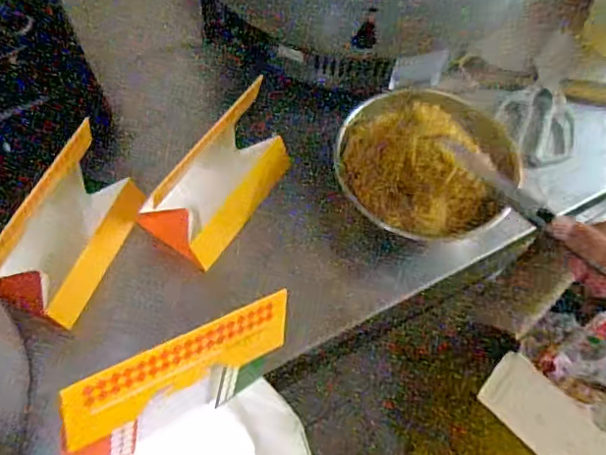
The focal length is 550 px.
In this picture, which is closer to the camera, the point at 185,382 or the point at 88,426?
the point at 88,426

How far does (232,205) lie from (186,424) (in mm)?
263

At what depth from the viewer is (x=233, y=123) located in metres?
0.65

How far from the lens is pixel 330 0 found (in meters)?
0.64

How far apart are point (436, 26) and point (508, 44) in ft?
0.34

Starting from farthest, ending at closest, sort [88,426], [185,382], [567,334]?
1. [567,334]
2. [185,382]
3. [88,426]

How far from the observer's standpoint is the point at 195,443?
1.547 feet

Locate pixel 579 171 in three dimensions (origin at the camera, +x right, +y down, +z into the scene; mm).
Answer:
(333, -74, 725)

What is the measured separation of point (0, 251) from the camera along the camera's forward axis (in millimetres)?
492

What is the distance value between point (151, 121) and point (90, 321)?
0.28 m

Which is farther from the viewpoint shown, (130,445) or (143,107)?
(143,107)

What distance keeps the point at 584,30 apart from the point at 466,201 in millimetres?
325

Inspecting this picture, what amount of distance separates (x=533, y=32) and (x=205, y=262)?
0.50 meters

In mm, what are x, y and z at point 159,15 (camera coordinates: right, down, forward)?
(-196, -291, 702)

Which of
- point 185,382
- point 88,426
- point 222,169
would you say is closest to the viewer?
point 88,426

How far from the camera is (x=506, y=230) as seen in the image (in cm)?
67.7

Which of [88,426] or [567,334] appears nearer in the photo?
[88,426]

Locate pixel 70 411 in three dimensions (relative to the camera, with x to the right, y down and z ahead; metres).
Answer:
(-0.140, 0.109, 0.324)

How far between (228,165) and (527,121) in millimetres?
377

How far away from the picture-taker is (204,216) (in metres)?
0.65

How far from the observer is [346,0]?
2.120ft

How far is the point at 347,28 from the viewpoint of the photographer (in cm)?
66.0

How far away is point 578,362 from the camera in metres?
0.80
